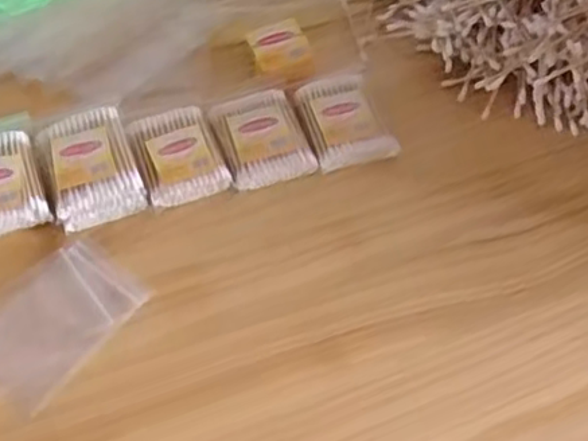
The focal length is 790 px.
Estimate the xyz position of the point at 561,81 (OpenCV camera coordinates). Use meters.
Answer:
(0.194, -0.101, 0.587)

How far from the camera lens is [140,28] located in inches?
23.26

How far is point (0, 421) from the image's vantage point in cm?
45.5

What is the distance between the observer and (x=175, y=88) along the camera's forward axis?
1.904ft

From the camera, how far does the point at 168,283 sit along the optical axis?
19.94 inches

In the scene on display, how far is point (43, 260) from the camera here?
20.11 inches

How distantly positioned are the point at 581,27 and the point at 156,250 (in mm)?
338

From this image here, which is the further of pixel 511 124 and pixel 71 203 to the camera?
pixel 511 124

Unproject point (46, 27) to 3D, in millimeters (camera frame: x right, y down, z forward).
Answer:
(-191, -149, 599)

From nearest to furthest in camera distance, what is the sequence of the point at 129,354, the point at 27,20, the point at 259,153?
the point at 129,354 → the point at 259,153 → the point at 27,20

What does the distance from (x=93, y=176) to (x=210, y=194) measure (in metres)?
0.080

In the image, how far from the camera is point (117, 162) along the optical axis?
0.525 meters

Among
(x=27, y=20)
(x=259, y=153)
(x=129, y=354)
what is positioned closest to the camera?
(x=129, y=354)

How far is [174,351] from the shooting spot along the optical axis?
1.587 ft

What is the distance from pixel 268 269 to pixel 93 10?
258 mm

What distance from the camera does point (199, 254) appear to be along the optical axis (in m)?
0.517

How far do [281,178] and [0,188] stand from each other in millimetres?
188

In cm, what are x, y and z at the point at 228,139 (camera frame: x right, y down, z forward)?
(-4.7, -5.7, 55.4)

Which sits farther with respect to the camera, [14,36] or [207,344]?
[14,36]

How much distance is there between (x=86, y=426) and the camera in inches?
18.01

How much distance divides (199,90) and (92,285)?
17.3 centimetres

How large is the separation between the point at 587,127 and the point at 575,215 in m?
0.095
